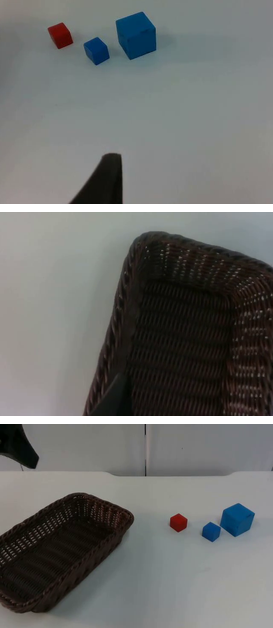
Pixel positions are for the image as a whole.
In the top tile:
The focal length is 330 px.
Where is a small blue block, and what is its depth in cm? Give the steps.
Location: (96, 50)
Opposite edges: (91, 39), (102, 61)
Span in pixels = sqrt((102 - 91)^2 + (61 - 39)^2) = 25 px
Real span: about 4.0 cm
Distance from the camera = focal length * real span / span in pixels = 330 * 4.0 / 25 = 52.8 cm
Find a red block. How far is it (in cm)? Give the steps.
Location: (60, 35)
Opposite edges: (51, 40), (69, 31)
Span in pixels = sqrt((69 - 51)^2 + (40 - 31)^2) = 20 px
Real span: about 3.3 cm
Distance from the camera = focal length * real span / span in pixels = 330 * 3.3 / 20 = 54.5 cm
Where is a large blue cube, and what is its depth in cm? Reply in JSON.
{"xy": [136, 35], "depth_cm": 51.3}
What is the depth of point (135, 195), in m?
0.396
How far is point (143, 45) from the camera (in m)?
0.535
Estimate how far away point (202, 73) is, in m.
0.516
